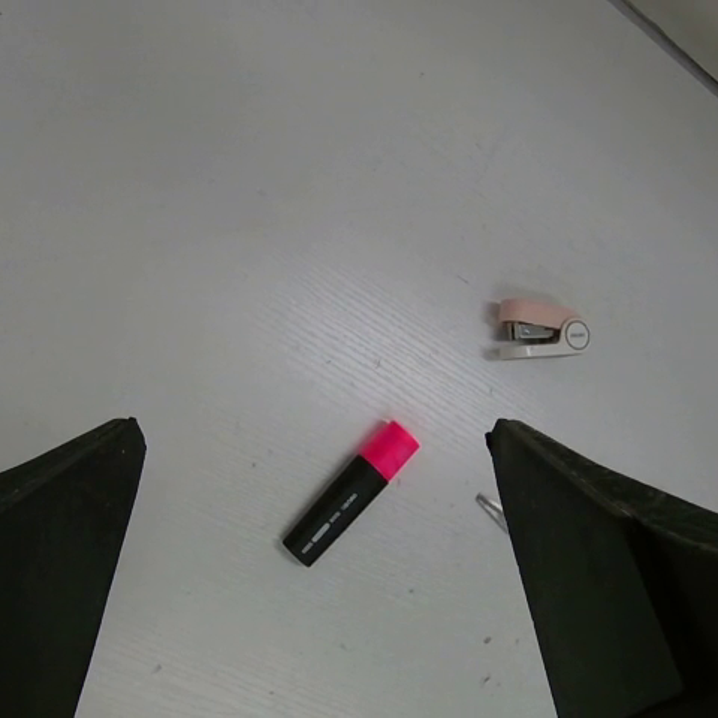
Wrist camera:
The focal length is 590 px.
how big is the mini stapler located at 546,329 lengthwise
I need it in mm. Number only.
59
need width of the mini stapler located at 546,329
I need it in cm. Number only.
3.8
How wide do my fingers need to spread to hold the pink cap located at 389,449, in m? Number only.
0.030
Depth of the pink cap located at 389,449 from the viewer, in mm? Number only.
373
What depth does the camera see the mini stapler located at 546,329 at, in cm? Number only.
40.9
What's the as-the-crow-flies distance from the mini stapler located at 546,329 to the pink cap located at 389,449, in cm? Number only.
14.2
